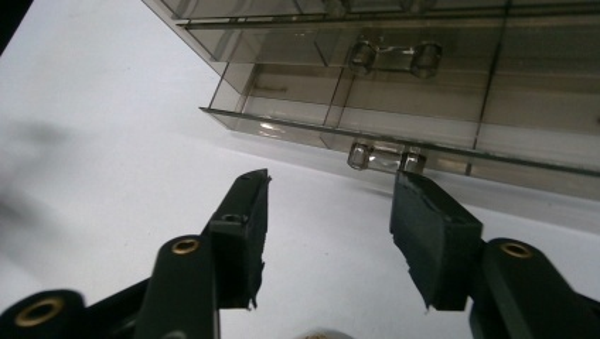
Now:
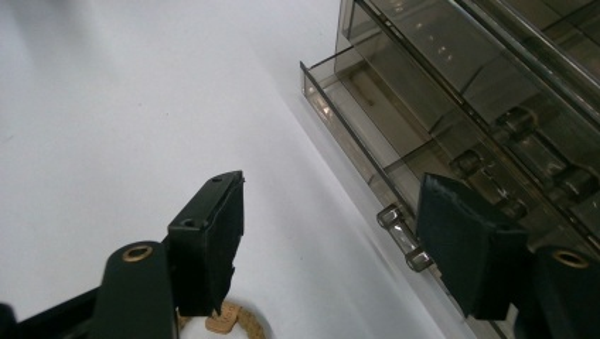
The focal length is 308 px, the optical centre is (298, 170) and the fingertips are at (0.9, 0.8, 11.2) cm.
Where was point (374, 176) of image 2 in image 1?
[321, 137]
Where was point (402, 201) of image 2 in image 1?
[357, 134]
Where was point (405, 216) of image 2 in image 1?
[370, 144]
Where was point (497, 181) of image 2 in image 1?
[398, 47]
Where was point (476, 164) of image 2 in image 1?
[368, 51]
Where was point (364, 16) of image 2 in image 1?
[216, 33]
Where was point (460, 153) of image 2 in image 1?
[346, 54]
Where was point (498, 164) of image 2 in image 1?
[386, 34]
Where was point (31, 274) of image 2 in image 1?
out of view
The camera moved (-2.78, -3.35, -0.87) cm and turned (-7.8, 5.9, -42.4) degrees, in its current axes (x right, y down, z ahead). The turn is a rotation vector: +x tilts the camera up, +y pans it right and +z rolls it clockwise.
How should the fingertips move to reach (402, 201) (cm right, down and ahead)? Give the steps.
Same point in image 1: (357, 134)
Lens distortion: small
With the camera's turn undone = (357, 134) rotated by (7.8, -5.9, 42.4) degrees = (352, 134)
Shift in y = 134 - 201 = -67 px
Pixels from centre = 134 - 170 = -36 px
Depth = (focal length * move down - pixels from centre * move ahead) / shift = (308 * (-3.35) - (-36) * (-0.87)) / (-67) = (-1031.8 - 31.32) / (-67) = -1063.12 / (-67) = 15.9 cm
Right of the camera = (x - centre x) * depth / focal length = (402 - 298) * 15.9 / 308 = 5.4 cm
Down from the camera = (y - centre y) * depth / focal length = (201 - 170) * 15.9 / 308 = 1.6 cm
From the fingertips = (right, down, depth) - fingertips = (5.4, 1.6, 15.9) - (0.9, 0.8, 11.2) = (4.5, 0.8, 4.7) cm
Would the fingertips close on that exact spot? no
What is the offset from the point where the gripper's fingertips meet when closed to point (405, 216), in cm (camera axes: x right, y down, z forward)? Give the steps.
Same point in image 1: (370, 144)
Lens distortion: small
With the camera's turn undone = (370, 144) rotated by (7.8, -5.9, 42.4) degrees = (354, 150)
Shift in y = 150 - 216 = -66 px
Pixels from centre = 150 - 170 = -20 px
Depth = (focal length * move down - pixels from centre * move ahead) / shift = (308 * (-3.35) - (-20) * (-0.87)) / (-66) = (-1031.8 - 17.4) / (-66) = -1049.2 / (-66) = 15.9 cm
Right of the camera = (x - centre x) * depth / focal length = (405 - 298) * 15.9 / 308 = 5.5 cm
Down from the camera = (y - centre y) * depth / focal length = (216 - 170) * 15.9 / 308 = 2.4 cm
From the fingertips = (right, down, depth) - fingertips = (5.5, 2.4, 15.9) - (0.9, 0.8, 11.2) = (4.6, 1.6, 4.7) cm
Would the fingertips close on that exact spot? no
